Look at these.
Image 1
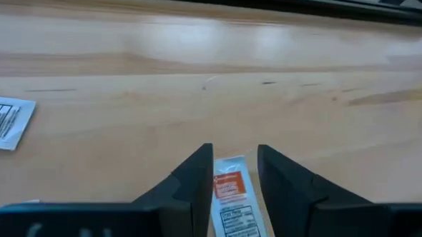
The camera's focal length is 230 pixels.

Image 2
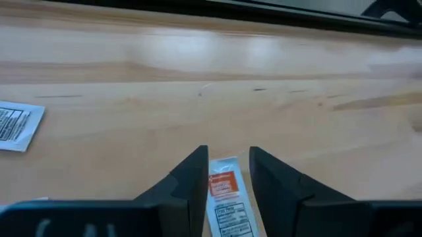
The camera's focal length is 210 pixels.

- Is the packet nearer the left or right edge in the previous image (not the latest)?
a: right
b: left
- b
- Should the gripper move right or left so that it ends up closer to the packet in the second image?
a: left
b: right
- a
